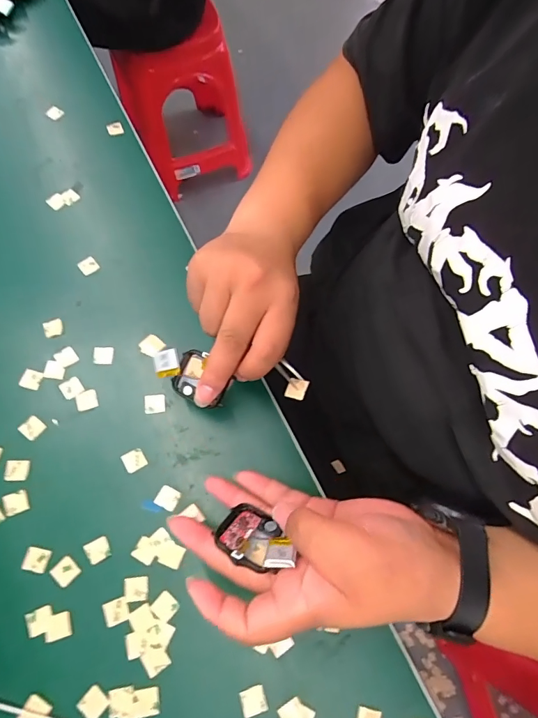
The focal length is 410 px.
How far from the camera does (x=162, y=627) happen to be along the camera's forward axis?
0.950 ft

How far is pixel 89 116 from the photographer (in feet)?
1.48

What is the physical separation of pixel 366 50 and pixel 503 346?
11.41 inches

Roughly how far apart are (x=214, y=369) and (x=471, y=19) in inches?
10.75

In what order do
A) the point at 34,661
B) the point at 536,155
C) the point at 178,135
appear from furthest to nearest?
the point at 178,135 > the point at 34,661 > the point at 536,155

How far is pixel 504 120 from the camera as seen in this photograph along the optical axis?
22.8 centimetres

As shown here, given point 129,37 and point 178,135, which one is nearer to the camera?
point 129,37

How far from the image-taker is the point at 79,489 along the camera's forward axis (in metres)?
0.32

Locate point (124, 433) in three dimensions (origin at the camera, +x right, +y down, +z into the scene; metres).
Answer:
(-0.119, 0.062, 0.336)

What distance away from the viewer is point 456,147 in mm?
260

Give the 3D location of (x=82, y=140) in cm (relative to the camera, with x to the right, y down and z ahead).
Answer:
(-20.4, -23.9, 44.4)

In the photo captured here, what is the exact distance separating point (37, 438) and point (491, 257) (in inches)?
14.01

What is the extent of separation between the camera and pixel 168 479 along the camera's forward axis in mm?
325

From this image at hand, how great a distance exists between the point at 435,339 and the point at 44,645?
14.19 inches

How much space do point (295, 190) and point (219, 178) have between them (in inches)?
40.76

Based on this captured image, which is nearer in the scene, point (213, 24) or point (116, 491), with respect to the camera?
point (116, 491)

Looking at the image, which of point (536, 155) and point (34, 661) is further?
point (34, 661)

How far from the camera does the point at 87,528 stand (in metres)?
0.31

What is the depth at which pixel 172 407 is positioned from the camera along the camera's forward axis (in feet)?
1.13

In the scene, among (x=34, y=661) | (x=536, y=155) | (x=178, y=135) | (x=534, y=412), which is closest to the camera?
(x=536, y=155)

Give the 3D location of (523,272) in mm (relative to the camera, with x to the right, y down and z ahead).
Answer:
(143, -48, 229)

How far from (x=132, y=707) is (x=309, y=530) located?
0.18m

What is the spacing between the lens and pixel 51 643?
0.28 metres
